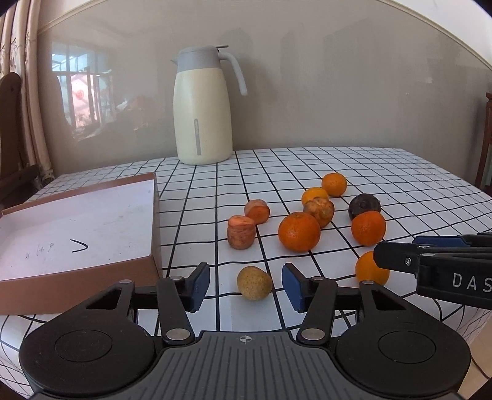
Question: Measuring x from the photo's centre, increasing to the right, is the box near (x=67, y=245)'s horizontal error negative or positive?
Answer: Negative.

Question: I want a half-size crop that excludes the part of the box near (x=67, y=245). Which half do I discard, left or right?
Answer: Left.

